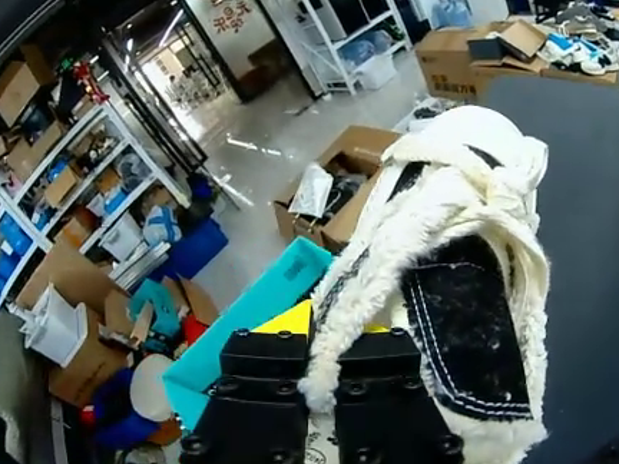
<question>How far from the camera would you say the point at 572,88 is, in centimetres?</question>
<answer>Around 52.6 centimetres</answer>
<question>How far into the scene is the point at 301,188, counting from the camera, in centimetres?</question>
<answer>Around 149.2 centimetres</answer>
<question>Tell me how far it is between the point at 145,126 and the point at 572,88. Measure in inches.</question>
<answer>Around 110.1 inches</answer>
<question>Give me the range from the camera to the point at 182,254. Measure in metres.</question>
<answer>Around 2.153 metres</answer>
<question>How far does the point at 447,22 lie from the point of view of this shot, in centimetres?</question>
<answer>Around 286.8 centimetres</answer>
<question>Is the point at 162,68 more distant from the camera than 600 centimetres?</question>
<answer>No</answer>
